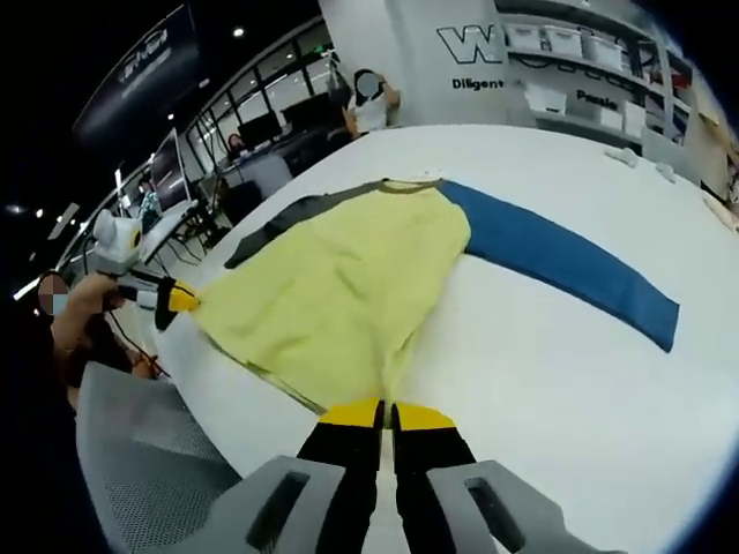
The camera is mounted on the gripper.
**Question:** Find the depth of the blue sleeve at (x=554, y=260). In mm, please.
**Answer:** Depth: 235 millimetres.

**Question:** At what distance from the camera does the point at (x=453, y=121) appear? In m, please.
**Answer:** Its depth is about 2.029 metres.

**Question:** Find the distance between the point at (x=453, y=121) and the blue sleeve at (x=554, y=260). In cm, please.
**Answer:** Looks like 254.2 centimetres.

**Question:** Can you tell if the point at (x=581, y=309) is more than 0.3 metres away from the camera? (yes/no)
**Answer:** no

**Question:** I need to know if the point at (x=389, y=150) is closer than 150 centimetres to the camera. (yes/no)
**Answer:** yes

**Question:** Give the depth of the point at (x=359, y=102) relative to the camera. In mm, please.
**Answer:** Roughly 1697 millimetres.

